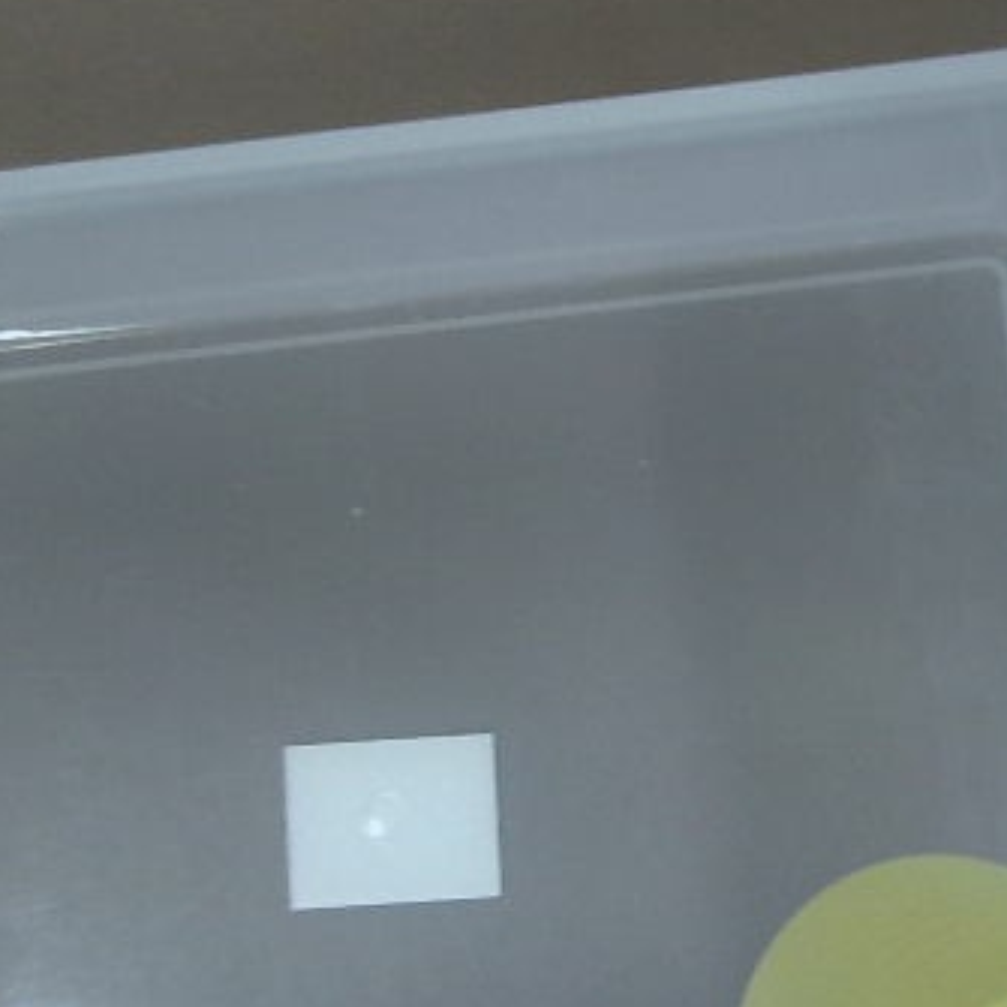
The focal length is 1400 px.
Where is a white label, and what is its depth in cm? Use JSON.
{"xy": [392, 825], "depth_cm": 29.9}
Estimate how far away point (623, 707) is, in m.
0.30
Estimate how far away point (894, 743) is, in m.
0.30
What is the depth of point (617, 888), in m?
0.30
